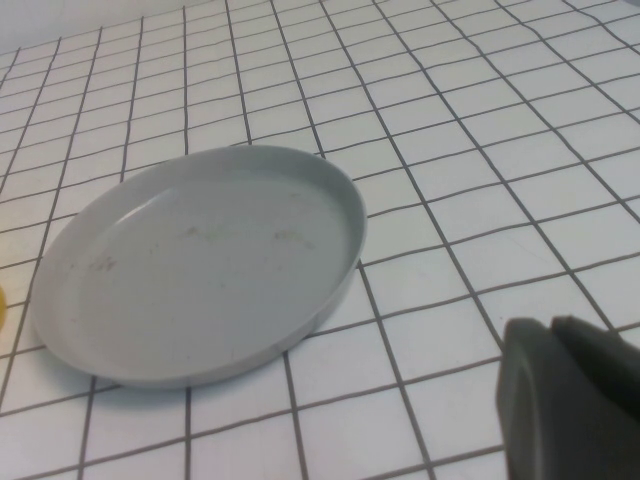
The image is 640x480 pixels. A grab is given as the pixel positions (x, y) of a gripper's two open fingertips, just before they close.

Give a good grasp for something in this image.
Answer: [[326, 257], [384, 261]]

